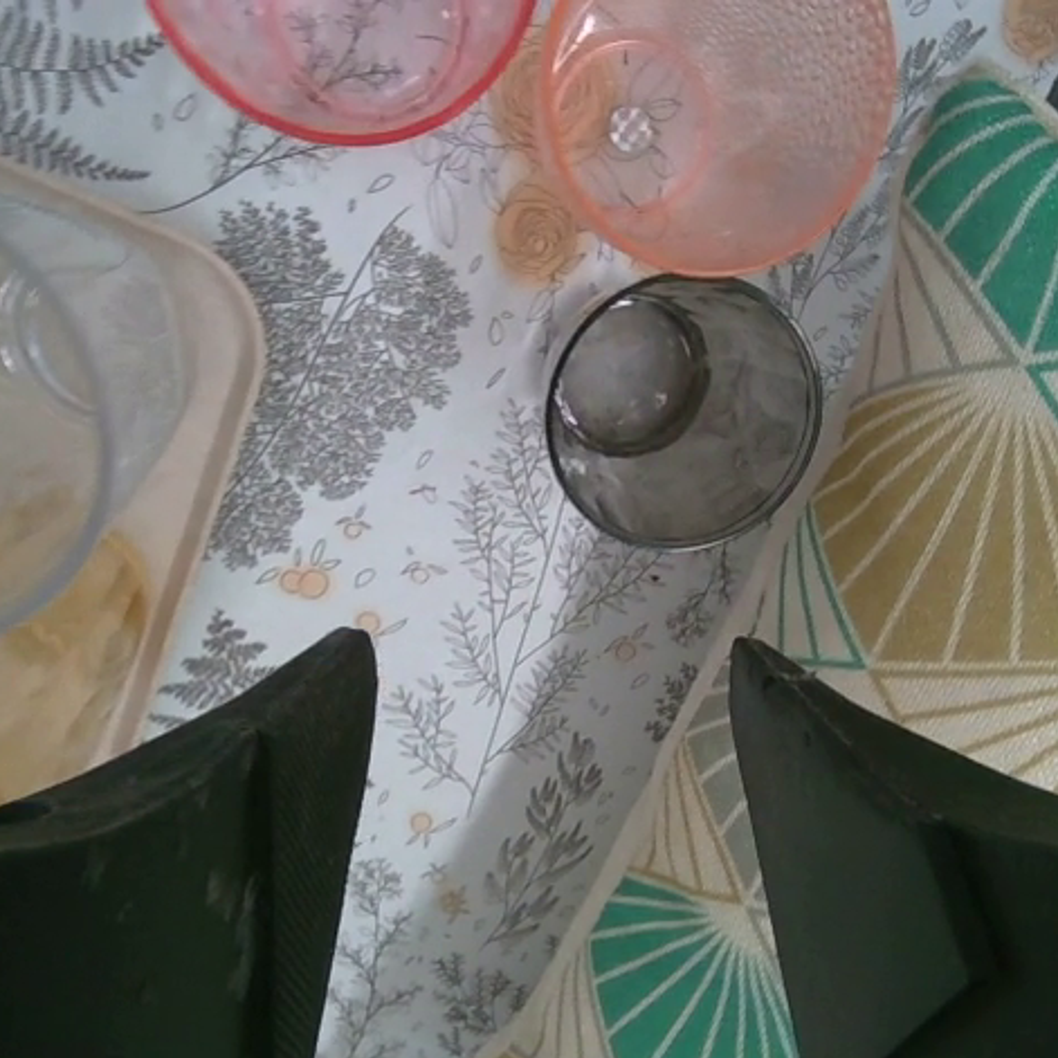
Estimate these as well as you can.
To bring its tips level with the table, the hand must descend 0.162 m.
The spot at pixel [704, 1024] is 0.111 m above the table.
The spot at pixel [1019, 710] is 0.128 m above the table.
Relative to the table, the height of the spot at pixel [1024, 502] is 0.117 m.
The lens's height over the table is 0.296 m.
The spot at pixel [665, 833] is 0.077 m above the table.
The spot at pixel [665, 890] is 0.085 m above the table.
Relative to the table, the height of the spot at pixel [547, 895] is 0.000 m.
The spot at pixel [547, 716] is 0.000 m above the table.
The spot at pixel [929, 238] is 0.085 m above the table.
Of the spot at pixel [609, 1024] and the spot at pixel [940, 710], the spot at pixel [609, 1024] is lower.
